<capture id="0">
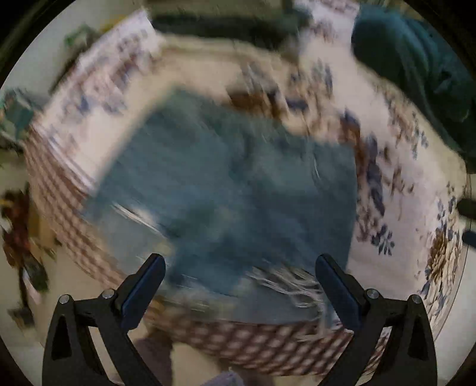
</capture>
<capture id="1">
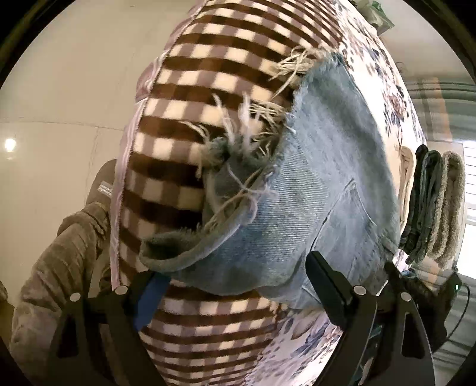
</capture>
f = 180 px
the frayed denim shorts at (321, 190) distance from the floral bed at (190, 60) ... 153 millimetres
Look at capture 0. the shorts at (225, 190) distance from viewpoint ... 248 millimetres
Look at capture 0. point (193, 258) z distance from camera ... 220 millimetres
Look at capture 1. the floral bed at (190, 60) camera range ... 107 millimetres
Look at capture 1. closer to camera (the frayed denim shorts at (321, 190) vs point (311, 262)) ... point (311, 262)
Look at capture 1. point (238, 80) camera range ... 117 millimetres
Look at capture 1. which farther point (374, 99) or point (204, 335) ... point (374, 99)
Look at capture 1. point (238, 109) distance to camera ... 122 millimetres
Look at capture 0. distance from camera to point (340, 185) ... 250 millimetres
